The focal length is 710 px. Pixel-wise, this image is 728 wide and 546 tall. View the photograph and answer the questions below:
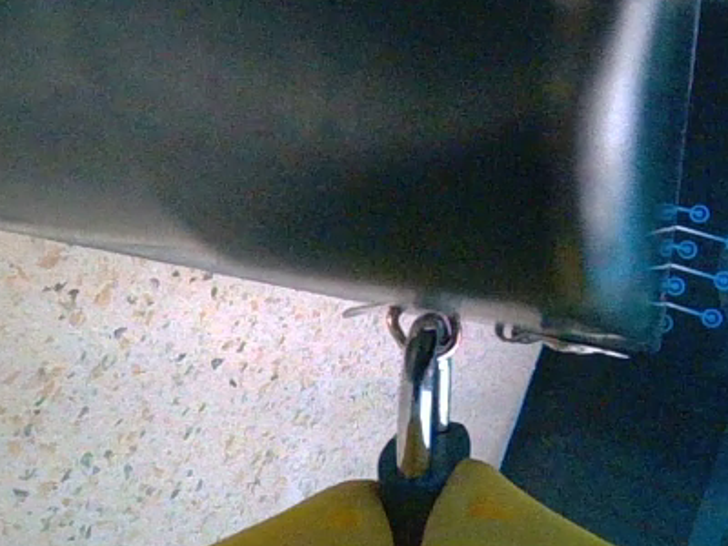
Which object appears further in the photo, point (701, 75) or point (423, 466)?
point (701, 75)

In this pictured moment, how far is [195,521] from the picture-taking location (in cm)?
19.6

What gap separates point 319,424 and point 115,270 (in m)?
0.127

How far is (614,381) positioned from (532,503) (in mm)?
621

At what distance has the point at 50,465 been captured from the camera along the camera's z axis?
14.1cm

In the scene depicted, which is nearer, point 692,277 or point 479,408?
point 479,408

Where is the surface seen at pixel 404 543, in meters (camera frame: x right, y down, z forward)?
(0.004, 0.028, 0.074)

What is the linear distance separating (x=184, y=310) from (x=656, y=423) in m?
0.581

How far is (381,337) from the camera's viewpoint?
275 millimetres

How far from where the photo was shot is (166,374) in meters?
0.165

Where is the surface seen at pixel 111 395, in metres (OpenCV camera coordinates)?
(-0.052, 0.025, 0.150)

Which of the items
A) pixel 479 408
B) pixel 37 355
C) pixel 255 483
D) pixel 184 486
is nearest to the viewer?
pixel 37 355

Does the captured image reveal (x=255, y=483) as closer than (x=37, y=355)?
No

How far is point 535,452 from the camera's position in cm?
67.2

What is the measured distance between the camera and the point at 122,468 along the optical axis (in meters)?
0.162

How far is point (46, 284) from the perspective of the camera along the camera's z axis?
4.97 inches

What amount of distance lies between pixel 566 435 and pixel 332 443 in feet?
1.500

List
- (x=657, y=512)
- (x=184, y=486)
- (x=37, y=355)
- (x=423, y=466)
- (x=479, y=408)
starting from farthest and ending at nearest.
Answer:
(x=657, y=512)
(x=479, y=408)
(x=184, y=486)
(x=37, y=355)
(x=423, y=466)

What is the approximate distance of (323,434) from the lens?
0.833 ft

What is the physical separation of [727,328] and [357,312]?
0.511 meters

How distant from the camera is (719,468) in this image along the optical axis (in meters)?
0.612

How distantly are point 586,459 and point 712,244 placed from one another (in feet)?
0.767

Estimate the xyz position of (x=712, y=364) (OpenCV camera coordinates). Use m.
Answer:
(0.317, 0.084, 0.630)
